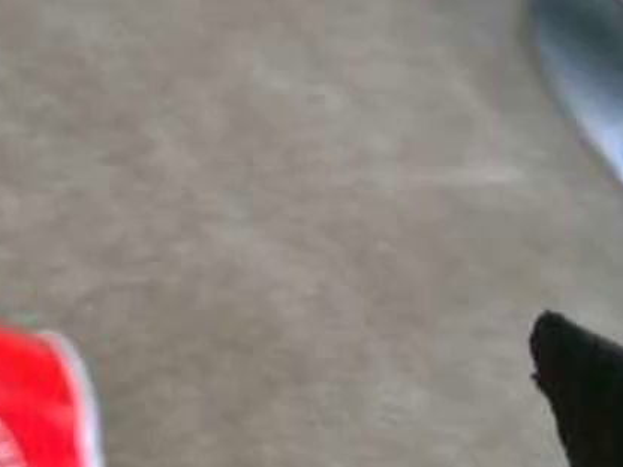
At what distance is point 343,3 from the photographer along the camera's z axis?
26.89 inches

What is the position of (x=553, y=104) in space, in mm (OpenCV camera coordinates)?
(218, -87, 732)

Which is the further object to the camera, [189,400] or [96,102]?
[96,102]

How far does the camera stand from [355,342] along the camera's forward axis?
1.303 feet

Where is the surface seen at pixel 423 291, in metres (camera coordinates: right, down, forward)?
(0.065, 0.027, 0.454)

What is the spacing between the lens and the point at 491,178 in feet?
1.920

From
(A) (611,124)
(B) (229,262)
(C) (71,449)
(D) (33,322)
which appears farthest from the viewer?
(A) (611,124)

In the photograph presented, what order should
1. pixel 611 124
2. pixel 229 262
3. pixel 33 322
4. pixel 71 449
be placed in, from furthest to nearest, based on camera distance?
pixel 611 124, pixel 229 262, pixel 33 322, pixel 71 449

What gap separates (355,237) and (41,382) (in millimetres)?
247

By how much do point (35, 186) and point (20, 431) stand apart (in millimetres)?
161

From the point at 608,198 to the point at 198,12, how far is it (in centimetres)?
35.4

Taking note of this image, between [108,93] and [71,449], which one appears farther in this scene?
[108,93]

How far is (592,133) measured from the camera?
2.329 feet

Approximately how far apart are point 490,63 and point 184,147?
0.382 metres

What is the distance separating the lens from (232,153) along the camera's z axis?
0.461 metres

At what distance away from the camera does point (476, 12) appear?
2.638ft

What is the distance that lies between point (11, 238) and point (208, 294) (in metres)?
0.101

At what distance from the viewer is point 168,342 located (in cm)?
33.9

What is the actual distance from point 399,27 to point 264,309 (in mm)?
371

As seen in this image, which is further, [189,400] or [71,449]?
[189,400]

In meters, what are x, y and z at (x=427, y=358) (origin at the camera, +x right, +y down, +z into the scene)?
(0.062, 0.053, 0.416)

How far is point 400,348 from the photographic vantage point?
16.23 inches

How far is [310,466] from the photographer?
1.081 ft
